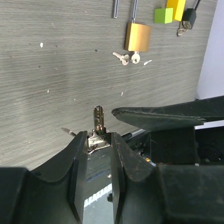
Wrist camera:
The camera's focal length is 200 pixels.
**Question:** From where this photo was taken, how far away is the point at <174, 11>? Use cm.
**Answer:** About 39 cm.

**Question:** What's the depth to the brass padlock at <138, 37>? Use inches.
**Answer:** About 14 in.

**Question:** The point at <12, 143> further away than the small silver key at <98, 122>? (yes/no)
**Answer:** Yes.

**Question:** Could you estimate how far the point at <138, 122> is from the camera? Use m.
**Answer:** About 0.20 m.

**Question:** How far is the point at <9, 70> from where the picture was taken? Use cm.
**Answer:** About 23 cm.

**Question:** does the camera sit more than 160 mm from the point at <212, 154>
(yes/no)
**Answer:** Yes.

